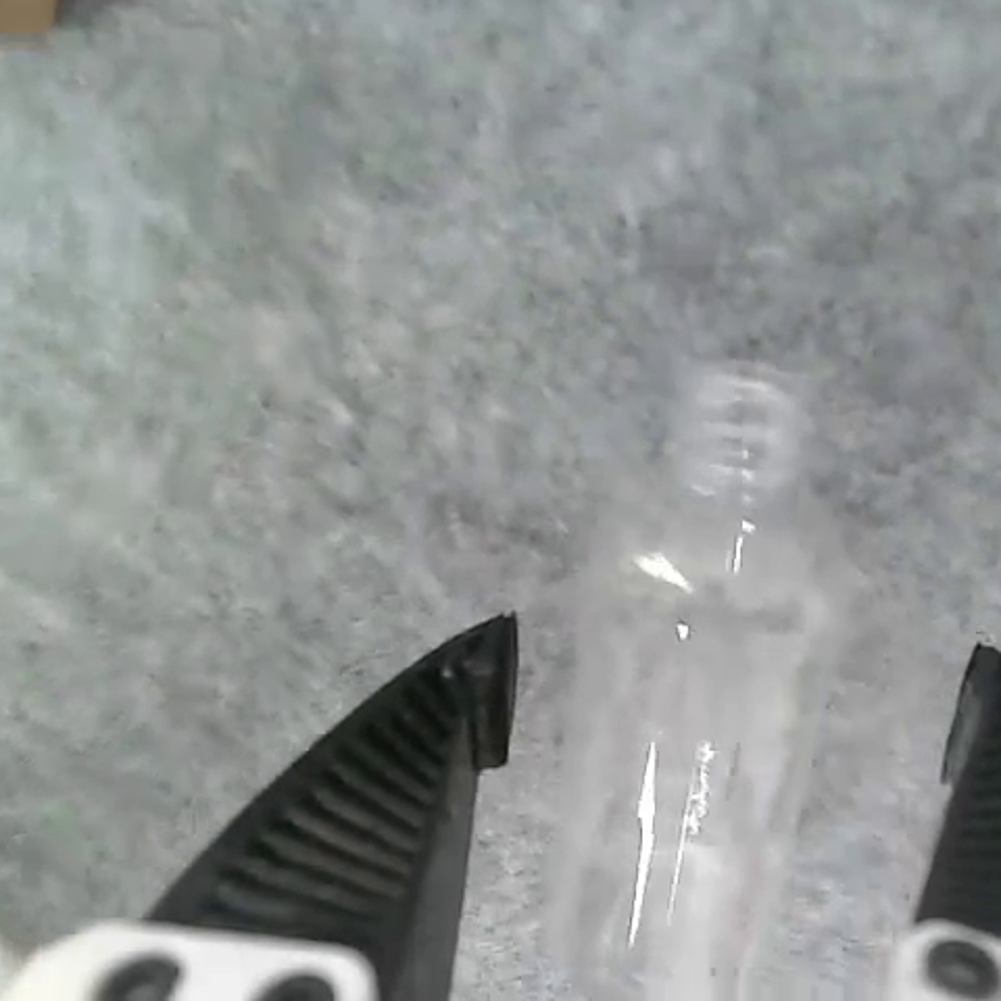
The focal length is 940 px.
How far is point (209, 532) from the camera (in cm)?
17.2
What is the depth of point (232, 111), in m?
0.143
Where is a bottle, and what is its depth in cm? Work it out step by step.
Location: (718, 593)
Edges: (576, 656), (818, 720)
Apparent size = sqrt((818 - 576)**2 + (720 - 656)**2) = 250 px
Physical size ~ 5.0 cm
Distance from the camera = focal length * physical size / apparent size = 940 * 5.0 / 250 = 18.8 cm
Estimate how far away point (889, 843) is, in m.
0.199
